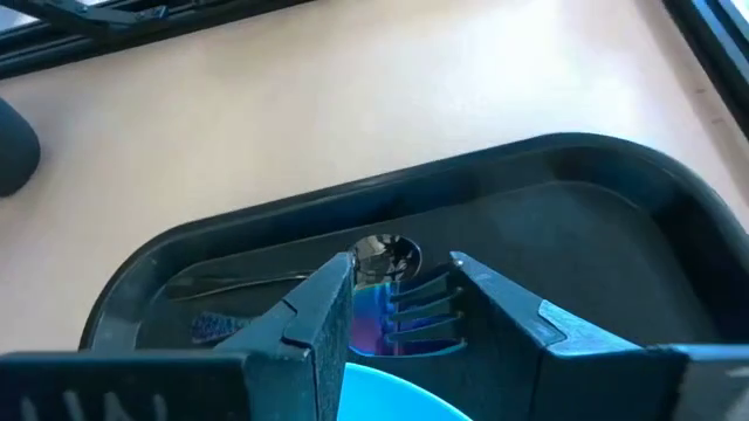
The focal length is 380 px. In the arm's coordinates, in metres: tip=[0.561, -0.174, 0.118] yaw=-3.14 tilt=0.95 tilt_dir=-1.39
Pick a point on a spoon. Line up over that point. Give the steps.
Spoon: at (385, 254)
Where the gripper would land: (444, 358)
Gap right in the image ≈ -0.030 m
Gap up in the image ≈ 0.063 m
Image right, in the arm's axes = (cos(yaw), sin(yaw)) = (cos(-3.14), sin(-3.14)) = (-1.000, -0.002)
Image up, in the arm's axes = (-sin(yaw), cos(yaw)) = (0.002, -1.000)
Move = gap right × image right + gap up × image up = -0.030 × (-1.000, -0.002) + 0.063 × (0.002, -1.000) = (0.030, -0.063) m
Goal = tip + move = (0.561, -0.174) + (0.030, -0.063) = (0.591, -0.237) m
Distance to move = √(0.030² + (-0.063)²) = 0.070 m
Already lined up (within 0.02 m)? 0.070 ≥ 0.02, so no
